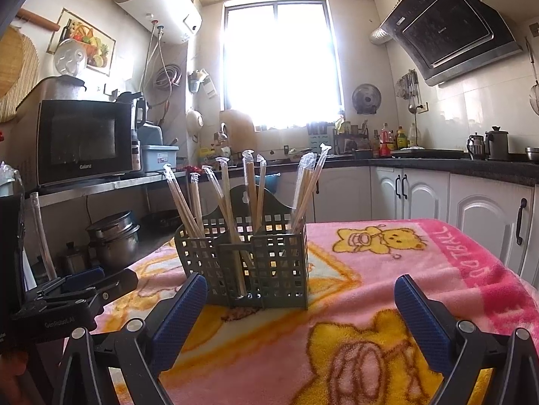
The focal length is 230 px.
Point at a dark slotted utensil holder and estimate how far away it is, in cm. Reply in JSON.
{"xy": [278, 277], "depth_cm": 28.2}
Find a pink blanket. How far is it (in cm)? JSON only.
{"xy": [337, 376], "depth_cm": 17.3}
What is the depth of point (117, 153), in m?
0.60
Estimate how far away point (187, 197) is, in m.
1.44
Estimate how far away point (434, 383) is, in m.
0.14
